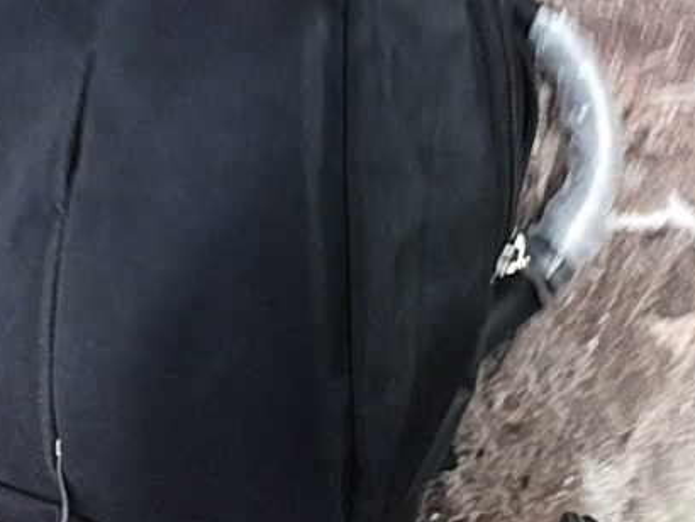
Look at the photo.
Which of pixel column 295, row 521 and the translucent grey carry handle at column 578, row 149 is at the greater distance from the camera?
translucent grey carry handle at column 578, row 149
